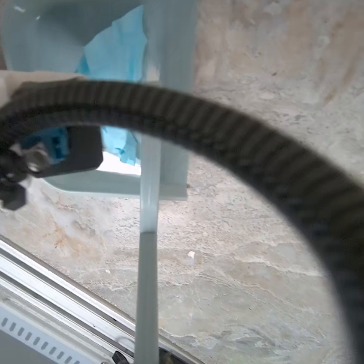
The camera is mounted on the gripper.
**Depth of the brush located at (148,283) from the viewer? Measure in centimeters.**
It's 9.2 centimeters away.

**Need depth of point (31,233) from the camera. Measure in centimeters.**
The camera is 25.1 centimeters from point (31,233).

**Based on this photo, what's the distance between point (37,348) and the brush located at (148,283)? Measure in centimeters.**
That's roughly 31.5 centimeters.

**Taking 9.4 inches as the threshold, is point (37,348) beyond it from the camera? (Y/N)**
Y

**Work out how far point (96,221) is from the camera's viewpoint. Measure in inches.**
About 9.4 inches from the camera.

